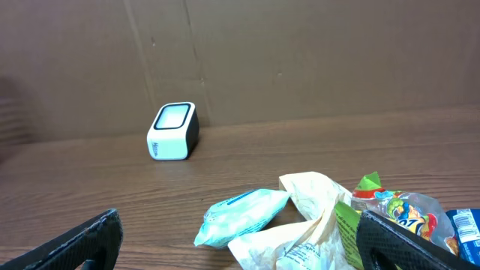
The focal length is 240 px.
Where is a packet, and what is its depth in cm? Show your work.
Position in the image: (237, 217)
Edge pixels: (196, 237), (287, 192)
Apparent span = √((287 - 196)² + (237 - 192)²) = 102 px
Physical span ≈ 12.1 cm
Depth = focal length · physical span / apparent span = 240 · 12.1 / 102 = 28.5 cm
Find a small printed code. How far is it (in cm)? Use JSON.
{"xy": [460, 221], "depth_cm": 25.2}
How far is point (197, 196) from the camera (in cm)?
40.3
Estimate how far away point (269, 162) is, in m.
0.463
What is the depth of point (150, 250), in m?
0.316
